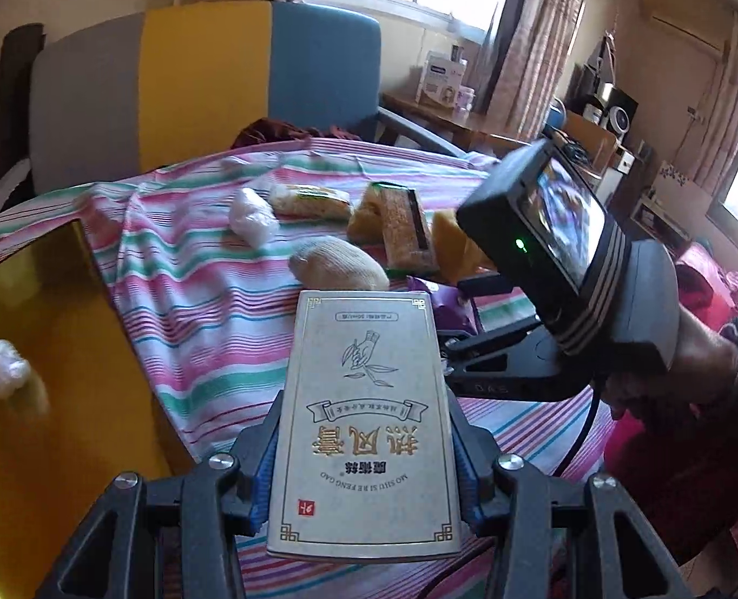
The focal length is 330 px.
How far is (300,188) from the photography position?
367 millimetres

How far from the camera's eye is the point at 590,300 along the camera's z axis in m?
0.114

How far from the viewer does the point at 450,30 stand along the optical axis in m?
1.160

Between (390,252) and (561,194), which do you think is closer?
(561,194)

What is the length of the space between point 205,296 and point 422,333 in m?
0.197

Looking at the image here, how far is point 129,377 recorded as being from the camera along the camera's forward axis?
0.179 meters

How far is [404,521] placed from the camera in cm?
7.4

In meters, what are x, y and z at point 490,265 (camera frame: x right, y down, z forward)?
(0.123, -0.035, 0.322)

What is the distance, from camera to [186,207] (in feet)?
1.105

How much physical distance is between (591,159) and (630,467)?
226.8 centimetres

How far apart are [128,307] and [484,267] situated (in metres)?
0.327

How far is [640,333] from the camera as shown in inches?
4.17

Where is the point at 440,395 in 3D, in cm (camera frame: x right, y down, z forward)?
(2.3, 3.1, 10.2)

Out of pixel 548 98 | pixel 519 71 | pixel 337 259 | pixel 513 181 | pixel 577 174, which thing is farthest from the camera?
pixel 548 98

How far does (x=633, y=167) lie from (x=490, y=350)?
2.754 metres

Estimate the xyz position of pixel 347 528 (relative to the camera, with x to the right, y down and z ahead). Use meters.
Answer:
(-0.005, 0.060, 0.073)

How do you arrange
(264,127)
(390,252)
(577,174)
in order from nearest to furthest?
(577,174) → (390,252) → (264,127)

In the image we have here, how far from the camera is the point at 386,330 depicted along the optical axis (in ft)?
0.388

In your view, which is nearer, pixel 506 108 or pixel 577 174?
pixel 577 174

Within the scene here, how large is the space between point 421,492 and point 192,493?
6.0cm

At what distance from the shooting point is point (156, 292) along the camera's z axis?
0.239 meters

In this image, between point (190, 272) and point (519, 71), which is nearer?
point (190, 272)

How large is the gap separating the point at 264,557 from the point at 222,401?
0.313ft
